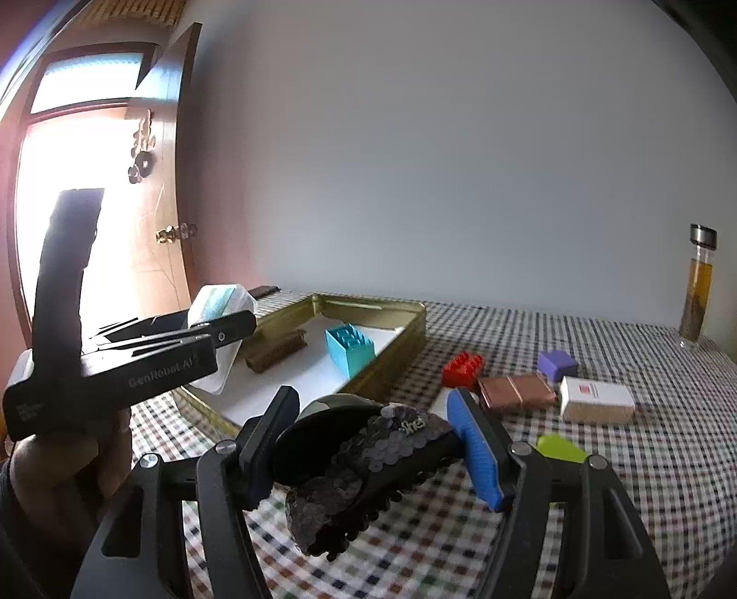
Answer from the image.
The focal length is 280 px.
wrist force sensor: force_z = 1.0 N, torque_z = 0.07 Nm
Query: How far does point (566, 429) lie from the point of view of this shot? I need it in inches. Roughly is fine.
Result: 7
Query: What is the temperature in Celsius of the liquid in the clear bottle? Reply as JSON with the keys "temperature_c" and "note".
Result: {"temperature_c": null, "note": "The liquid's temperature can't be told from a photo."}
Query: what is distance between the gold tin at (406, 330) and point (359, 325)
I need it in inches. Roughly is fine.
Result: 6
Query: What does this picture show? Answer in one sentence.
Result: A gripper holds a dark, sequin-covered object over a table with a checked cloth, with small blocks, a gold-edged tray, a second gripper and an open door also in view.
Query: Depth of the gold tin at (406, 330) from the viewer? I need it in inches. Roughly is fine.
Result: 12
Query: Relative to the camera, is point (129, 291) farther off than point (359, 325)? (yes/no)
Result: yes
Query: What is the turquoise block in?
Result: The gold-edged tray
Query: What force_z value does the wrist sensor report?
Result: The wrist sensor reports a force_z of 1.0 N.
